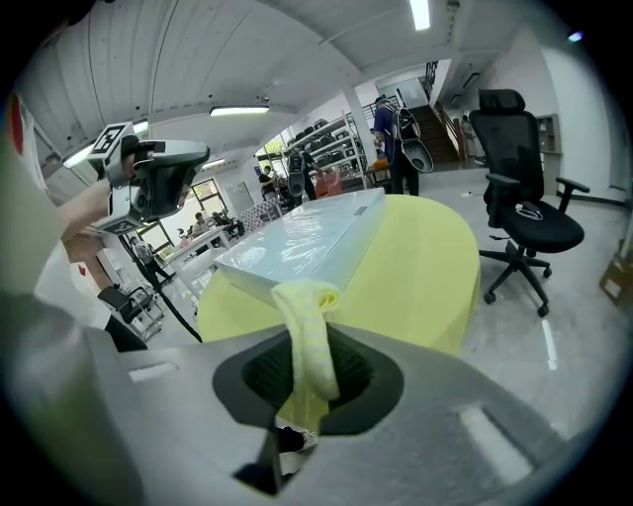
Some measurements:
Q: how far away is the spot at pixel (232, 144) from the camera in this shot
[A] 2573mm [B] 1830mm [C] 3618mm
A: [C] 3618mm
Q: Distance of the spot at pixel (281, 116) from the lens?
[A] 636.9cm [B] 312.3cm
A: [B] 312.3cm
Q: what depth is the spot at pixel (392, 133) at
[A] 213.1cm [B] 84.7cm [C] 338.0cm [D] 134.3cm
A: [D] 134.3cm
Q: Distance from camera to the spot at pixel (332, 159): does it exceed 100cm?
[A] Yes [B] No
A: [A] Yes
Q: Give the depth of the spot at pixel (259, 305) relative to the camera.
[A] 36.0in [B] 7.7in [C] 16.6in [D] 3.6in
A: [B] 7.7in
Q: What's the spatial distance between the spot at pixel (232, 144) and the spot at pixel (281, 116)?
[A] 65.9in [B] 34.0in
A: [A] 65.9in
